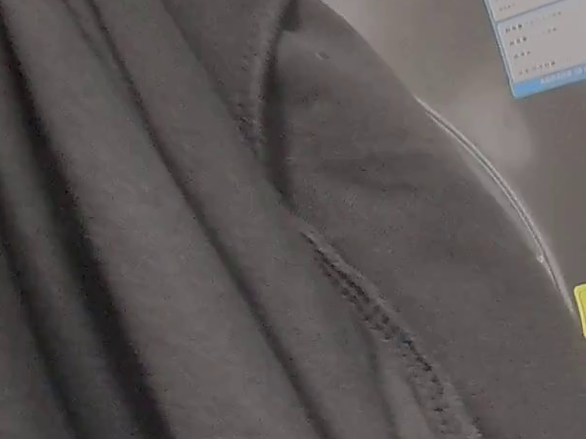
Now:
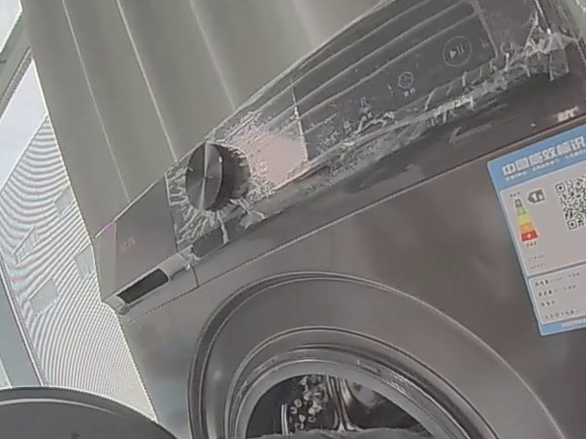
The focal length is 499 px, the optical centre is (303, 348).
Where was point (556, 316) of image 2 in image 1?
[533, 71]
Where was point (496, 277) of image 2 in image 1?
[456, 28]
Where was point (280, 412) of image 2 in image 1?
hidden
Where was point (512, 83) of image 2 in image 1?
out of view
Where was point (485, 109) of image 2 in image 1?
out of view
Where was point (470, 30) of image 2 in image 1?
out of view
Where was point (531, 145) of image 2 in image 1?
out of view
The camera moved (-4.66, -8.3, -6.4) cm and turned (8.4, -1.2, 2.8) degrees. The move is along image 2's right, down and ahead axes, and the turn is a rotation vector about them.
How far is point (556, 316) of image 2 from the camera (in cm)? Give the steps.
In image 1: (533, 71)
Lens distortion: too large to triangulate
Estimated depth ≈ 27.8 cm
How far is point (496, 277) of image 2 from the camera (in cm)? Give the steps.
In image 1: (456, 28)
Lens distortion: too large to triangulate
Estimated depth ≈ 29.6 cm
